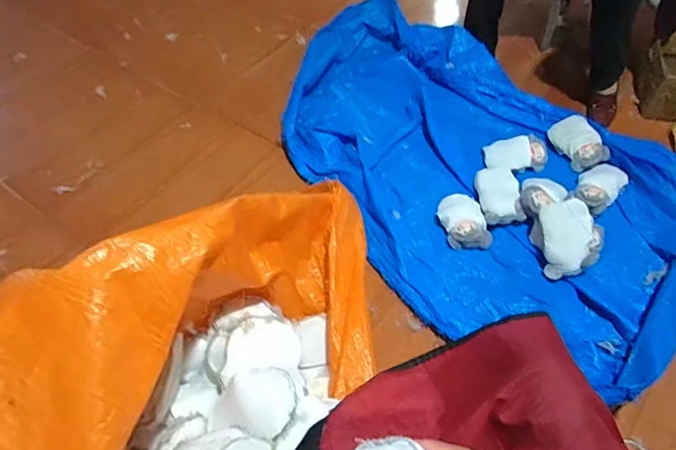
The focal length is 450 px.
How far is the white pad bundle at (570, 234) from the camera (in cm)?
117.5
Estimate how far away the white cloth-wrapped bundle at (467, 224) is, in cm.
124.9
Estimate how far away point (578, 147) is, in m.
1.355
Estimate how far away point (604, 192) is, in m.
1.299
